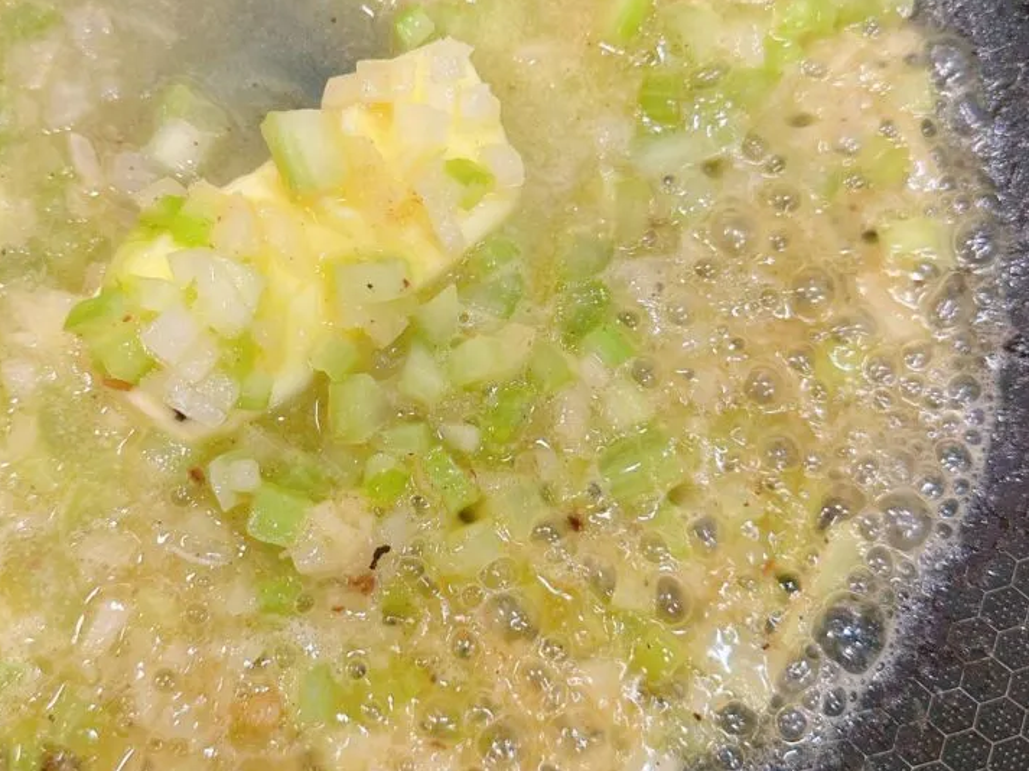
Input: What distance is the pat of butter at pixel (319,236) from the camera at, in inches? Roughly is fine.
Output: I'd estimate 8 in.
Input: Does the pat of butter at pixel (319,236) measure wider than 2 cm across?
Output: Yes
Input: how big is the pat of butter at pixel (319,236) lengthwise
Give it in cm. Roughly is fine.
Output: Roughly 7 cm at its longest.
